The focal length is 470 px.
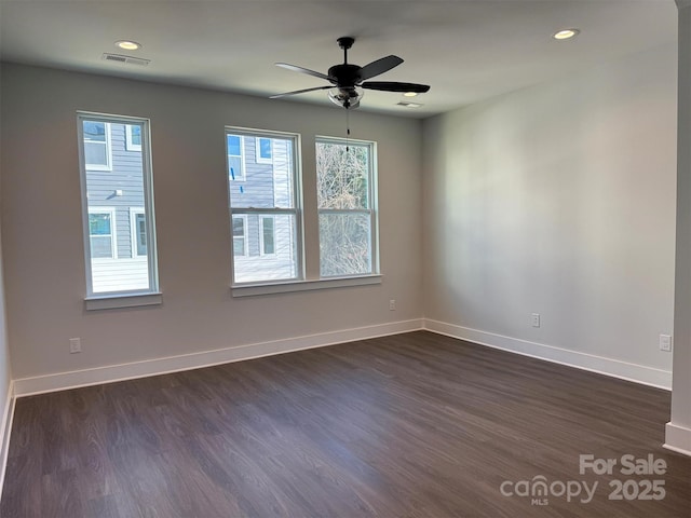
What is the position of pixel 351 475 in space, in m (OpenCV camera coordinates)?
(0.03, 1.12, 2.43)

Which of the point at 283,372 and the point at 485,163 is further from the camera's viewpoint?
the point at 485,163

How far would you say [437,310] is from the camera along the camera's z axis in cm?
579

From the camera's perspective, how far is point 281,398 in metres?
3.57

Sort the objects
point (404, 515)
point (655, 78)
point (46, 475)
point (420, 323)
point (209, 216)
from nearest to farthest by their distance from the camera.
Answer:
point (404, 515)
point (46, 475)
point (655, 78)
point (209, 216)
point (420, 323)

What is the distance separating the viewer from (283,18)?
2.92 metres

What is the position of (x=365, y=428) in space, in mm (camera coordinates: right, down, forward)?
(128, 1090, 3004)

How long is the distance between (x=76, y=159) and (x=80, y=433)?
7.19ft

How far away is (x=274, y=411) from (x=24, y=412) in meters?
1.79

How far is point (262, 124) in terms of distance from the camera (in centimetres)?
473

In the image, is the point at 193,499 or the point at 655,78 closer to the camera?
the point at 193,499

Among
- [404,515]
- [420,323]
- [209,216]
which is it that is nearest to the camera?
[404,515]

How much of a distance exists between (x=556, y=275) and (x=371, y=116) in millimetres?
2683

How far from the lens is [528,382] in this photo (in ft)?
12.6

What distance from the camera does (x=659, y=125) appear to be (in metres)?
3.55

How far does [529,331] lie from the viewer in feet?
15.3

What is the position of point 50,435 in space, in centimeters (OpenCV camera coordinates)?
(-188, 112, 298)

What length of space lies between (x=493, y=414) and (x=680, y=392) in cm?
108

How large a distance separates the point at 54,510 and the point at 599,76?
4.73m

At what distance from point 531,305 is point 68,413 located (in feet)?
13.4

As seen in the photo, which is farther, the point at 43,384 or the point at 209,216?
the point at 209,216

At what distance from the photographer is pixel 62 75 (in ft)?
12.5

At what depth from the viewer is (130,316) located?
4137 millimetres
